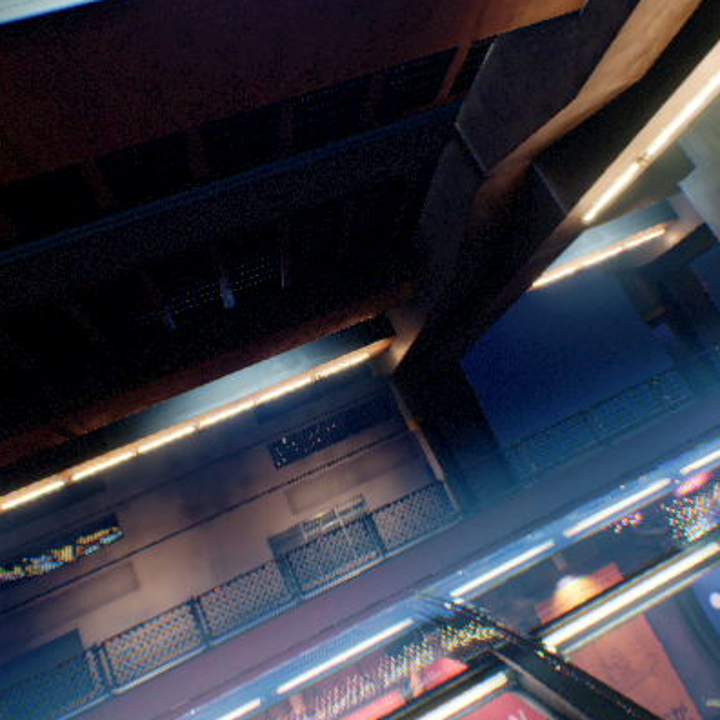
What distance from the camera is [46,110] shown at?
241 inches

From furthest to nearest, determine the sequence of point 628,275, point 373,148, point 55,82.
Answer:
point 628,275
point 373,148
point 55,82

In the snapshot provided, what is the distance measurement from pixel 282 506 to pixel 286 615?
2104cm

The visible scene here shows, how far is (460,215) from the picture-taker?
1447 cm

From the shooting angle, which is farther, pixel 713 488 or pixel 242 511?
pixel 242 511

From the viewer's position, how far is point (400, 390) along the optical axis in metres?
27.1

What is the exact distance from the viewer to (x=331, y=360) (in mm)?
22000

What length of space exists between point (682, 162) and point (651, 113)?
11673 millimetres

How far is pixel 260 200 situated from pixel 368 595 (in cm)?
1031

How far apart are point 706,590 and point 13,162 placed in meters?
18.6

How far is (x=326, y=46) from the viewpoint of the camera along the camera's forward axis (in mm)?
7169

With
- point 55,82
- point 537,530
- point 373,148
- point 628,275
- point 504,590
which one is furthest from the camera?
point 628,275

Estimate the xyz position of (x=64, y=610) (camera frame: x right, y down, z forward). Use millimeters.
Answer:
(-16804, 14077, 32550)

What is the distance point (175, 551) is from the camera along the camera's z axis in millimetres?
33982

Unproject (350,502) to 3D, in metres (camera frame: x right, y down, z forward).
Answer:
(-0.76, 8.78, 36.41)

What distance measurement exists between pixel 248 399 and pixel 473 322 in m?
8.67

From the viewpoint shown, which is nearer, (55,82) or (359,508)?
(55,82)

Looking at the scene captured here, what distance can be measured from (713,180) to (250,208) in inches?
615

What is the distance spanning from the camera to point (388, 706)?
47.1 ft

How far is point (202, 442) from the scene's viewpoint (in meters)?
36.0

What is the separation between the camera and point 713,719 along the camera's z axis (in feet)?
51.1

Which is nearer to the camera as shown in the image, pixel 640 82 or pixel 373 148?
pixel 640 82

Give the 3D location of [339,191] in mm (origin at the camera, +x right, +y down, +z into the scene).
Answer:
(-552, -4088, 13923)
